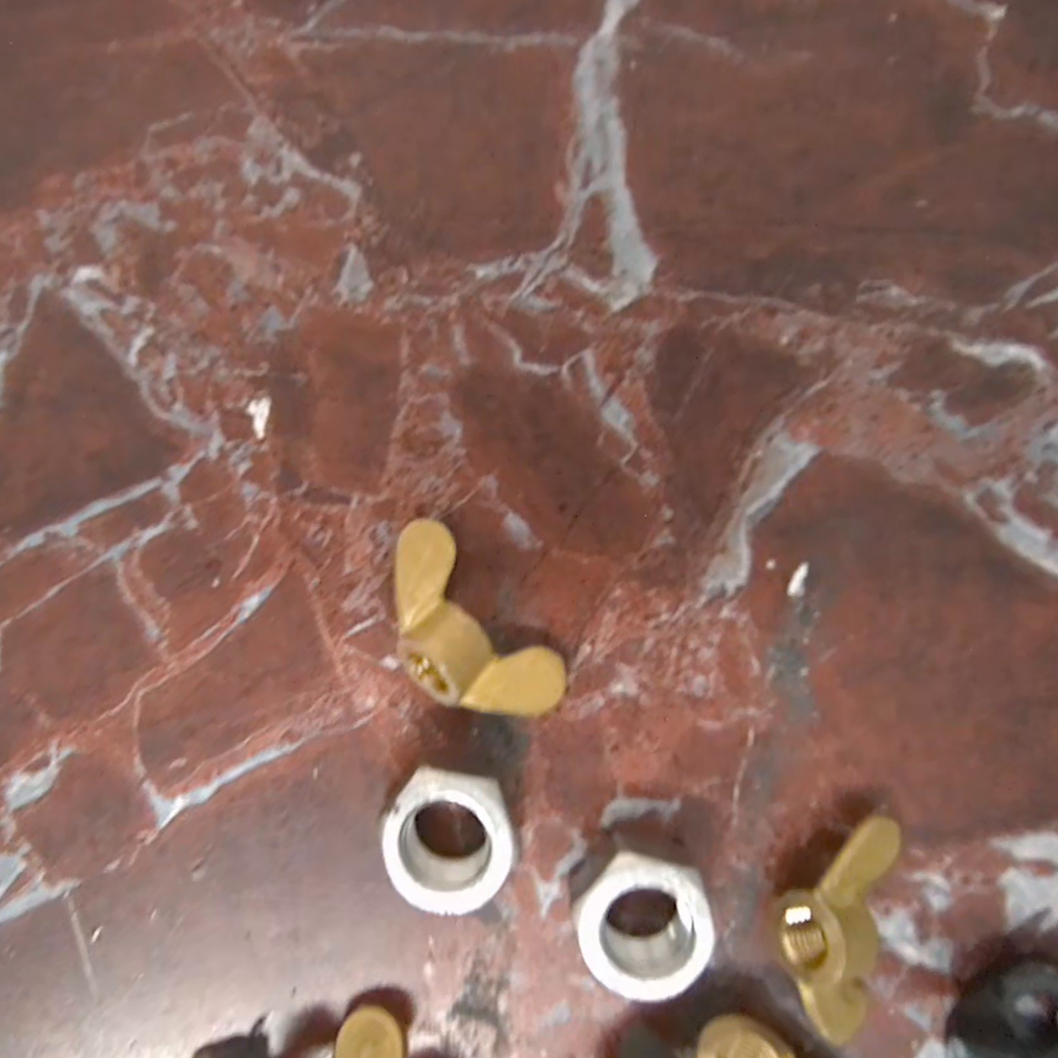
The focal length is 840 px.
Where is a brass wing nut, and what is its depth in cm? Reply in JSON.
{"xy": [450, 659], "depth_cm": 14.3}
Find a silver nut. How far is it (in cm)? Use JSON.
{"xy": [450, 874], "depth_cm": 15.5}
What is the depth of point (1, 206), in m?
0.157
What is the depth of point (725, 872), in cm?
15.7
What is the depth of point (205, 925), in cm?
16.9
